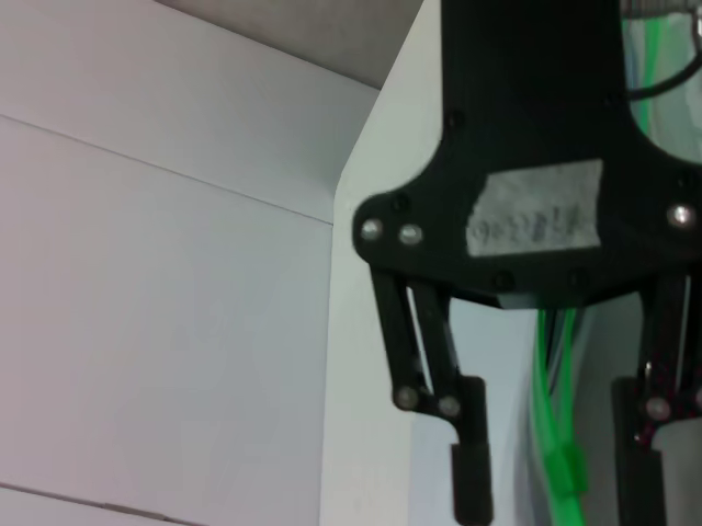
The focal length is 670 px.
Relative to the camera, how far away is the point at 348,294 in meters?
0.647

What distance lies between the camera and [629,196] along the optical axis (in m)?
0.132

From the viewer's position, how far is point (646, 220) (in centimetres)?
13.0

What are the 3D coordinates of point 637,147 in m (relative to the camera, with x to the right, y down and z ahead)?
(0.058, -0.023, 0.133)

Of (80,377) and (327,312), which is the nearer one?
(80,377)

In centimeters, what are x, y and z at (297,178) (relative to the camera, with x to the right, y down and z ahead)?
(-5.7, -10.9, 82.9)

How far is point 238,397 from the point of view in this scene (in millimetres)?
582

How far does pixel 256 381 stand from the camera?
0.600 metres

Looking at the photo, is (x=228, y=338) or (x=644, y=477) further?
(x=228, y=338)

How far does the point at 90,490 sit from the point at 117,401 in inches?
2.95

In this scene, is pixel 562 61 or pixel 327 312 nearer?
pixel 562 61

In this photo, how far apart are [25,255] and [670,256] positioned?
0.576 metres

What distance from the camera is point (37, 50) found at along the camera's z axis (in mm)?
782

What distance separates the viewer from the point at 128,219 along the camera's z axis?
669 millimetres

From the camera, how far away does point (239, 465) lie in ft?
1.769

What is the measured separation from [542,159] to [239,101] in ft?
2.608

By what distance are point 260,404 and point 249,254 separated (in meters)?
0.181
